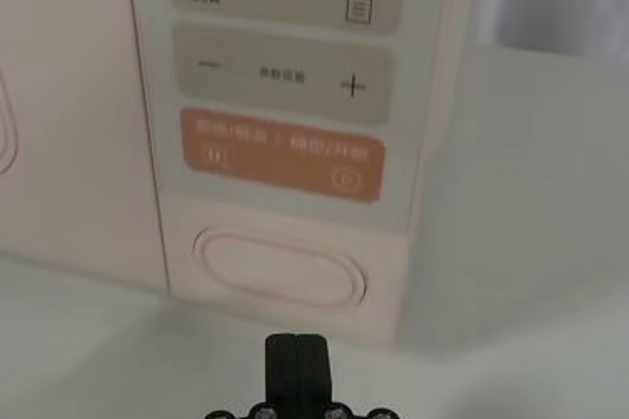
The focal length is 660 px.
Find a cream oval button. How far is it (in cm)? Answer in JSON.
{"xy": [284, 271], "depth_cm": 21.4}
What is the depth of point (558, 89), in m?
0.38
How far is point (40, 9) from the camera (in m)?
0.18
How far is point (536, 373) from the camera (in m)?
0.23
